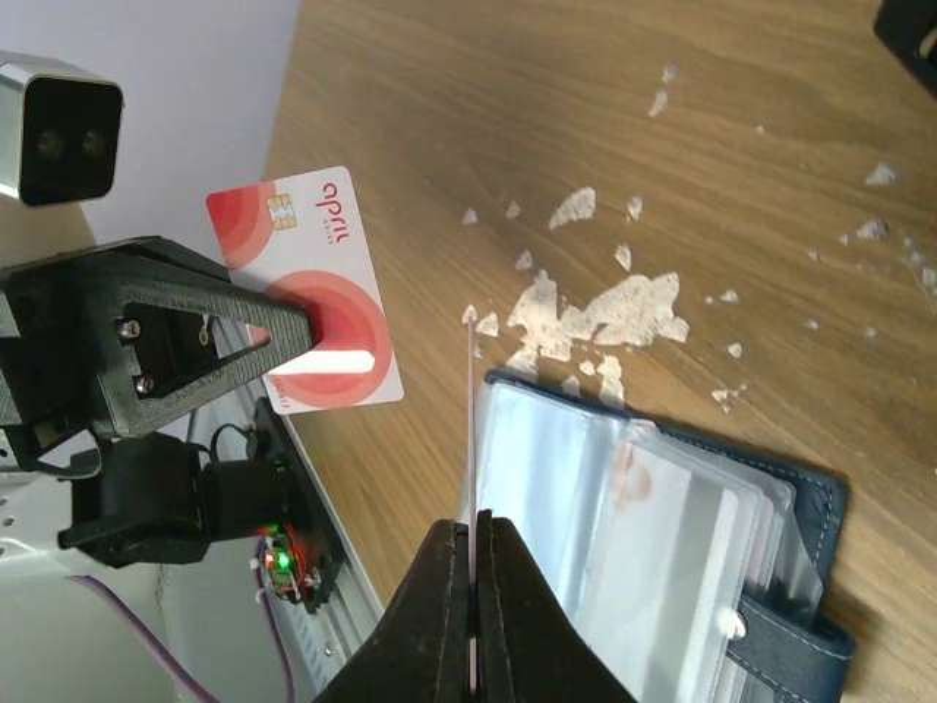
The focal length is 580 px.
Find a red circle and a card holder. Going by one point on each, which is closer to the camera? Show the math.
Red circle: pixel (346, 318), depth: about 20.5 cm
Card holder: pixel (801, 662), depth: about 15.5 cm
Depths: 15.5 < 20.5
Answer: card holder
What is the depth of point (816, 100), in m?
0.17
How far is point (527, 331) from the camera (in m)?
0.27
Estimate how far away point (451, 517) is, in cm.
30.9
